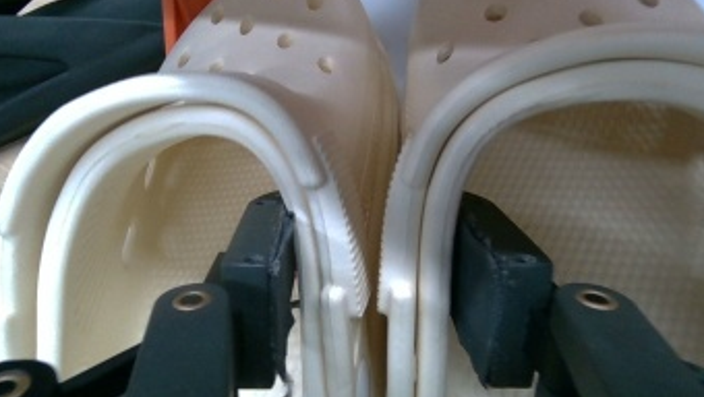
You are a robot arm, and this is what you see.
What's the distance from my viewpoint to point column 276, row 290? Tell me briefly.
Point column 276, row 290 has a depth from the camera of 75 millimeters.

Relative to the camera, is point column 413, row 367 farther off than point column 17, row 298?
no

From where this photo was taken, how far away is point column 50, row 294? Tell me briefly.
The depth of point column 50, row 294 is 117 millimeters.

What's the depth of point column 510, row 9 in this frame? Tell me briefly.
Looking through the camera, point column 510, row 9 is about 135 millimeters away.

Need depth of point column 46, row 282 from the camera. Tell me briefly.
In this image, the depth of point column 46, row 282 is roughly 117 millimeters.

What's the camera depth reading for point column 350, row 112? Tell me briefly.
The camera is separated from point column 350, row 112 by 134 millimeters.

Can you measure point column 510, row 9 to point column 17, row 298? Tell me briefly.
Straight-line distance, point column 510, row 9 to point column 17, row 298: 160 millimeters.

